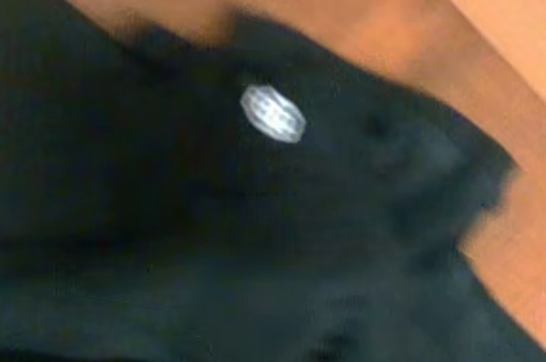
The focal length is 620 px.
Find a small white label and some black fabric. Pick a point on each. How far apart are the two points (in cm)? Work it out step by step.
Small white label: pixel (273, 117), depth ≈ 26.9 cm
Black fabric: pixel (186, 281), depth ≈ 24.7 cm
Gap across the image ≈ 7.9 cm
Depth gap = 26.9 - 24.7 = 2.2 cm
Total distance = sqrt(gap across the image^2 + depth gap^2) = sqrt(7.9^2 + 2.2^2) = 8.2 cm
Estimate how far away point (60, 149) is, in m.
0.249
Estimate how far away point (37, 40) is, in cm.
25.7
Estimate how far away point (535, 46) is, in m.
0.286
